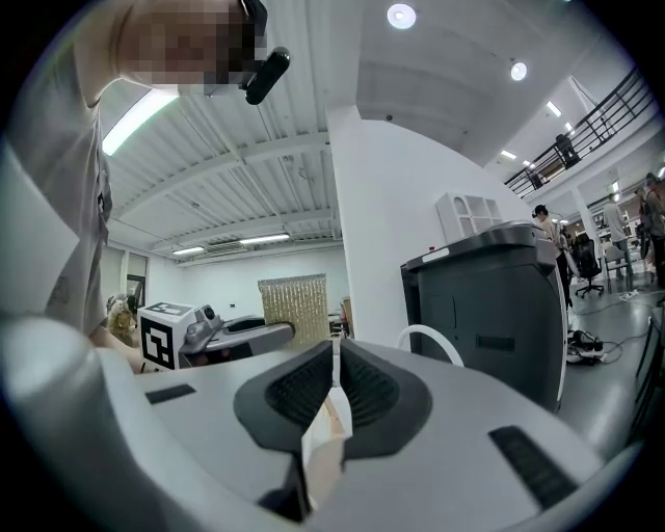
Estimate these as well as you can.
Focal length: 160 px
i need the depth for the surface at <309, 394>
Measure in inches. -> 3.0in
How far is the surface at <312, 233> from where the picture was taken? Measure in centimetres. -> 388.1cm
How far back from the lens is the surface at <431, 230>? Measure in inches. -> 66.7in
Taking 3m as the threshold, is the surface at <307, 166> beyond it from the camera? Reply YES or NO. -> NO
